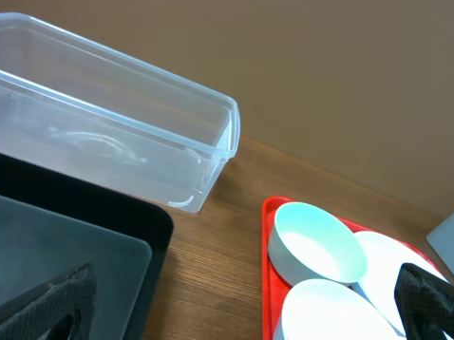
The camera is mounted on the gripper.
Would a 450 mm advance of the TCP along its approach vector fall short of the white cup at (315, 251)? no
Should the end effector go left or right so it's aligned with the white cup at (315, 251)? right
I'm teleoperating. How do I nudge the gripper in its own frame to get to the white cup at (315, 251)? right by 85 mm, down by 194 mm, forward by 237 mm
